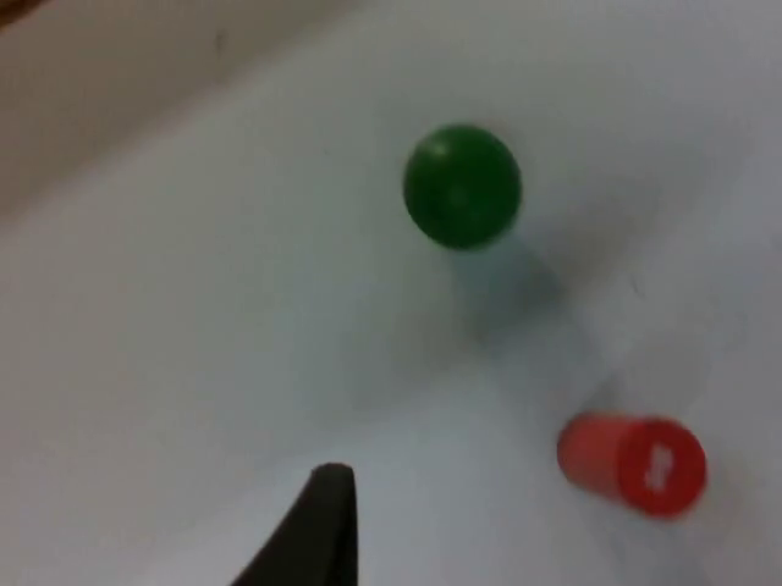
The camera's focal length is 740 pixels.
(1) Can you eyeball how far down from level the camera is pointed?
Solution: 79 deg
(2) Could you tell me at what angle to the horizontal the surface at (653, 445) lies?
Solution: 1 deg
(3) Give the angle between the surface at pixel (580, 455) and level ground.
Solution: 90 deg
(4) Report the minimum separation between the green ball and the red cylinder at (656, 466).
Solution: 7 cm
